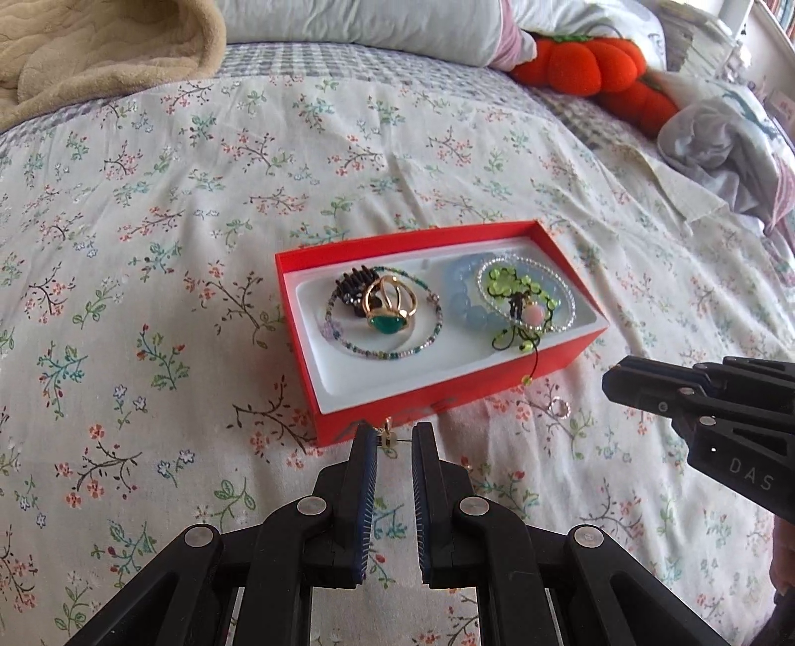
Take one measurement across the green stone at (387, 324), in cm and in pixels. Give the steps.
Physical size ~ 1.7 cm
Edge pixels: (370, 324), (405, 324)
Size in pixels = 405 - 370 = 35 px
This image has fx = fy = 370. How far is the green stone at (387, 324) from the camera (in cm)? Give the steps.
Distance = focal length * physical size / size in pixels = 370 * 1.7 / 35 = 18.0 cm
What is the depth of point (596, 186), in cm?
41.8
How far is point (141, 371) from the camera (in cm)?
18.2
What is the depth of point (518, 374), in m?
0.204
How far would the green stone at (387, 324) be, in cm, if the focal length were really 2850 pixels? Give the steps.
Distance = focal length * physical size / size in pixels = 2850 * 1.7 / 35 = 138.4 cm
